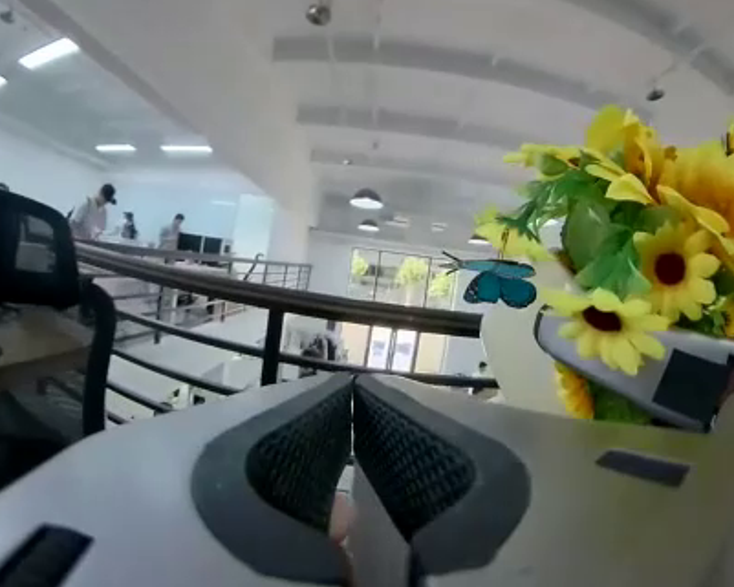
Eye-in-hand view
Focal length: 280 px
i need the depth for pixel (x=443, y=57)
2.615 m

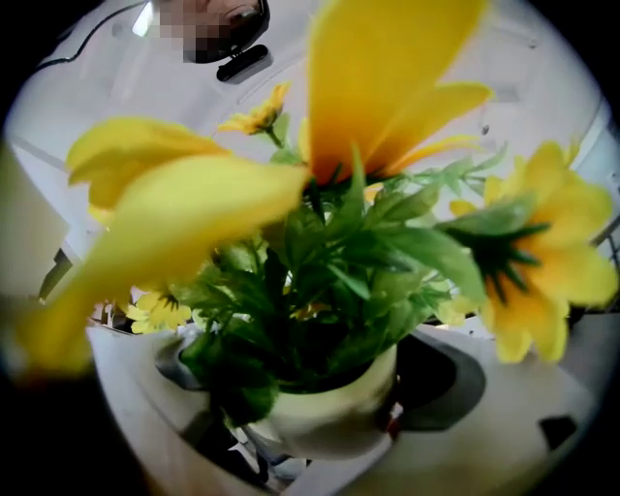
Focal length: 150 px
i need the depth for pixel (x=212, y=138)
1.694 m

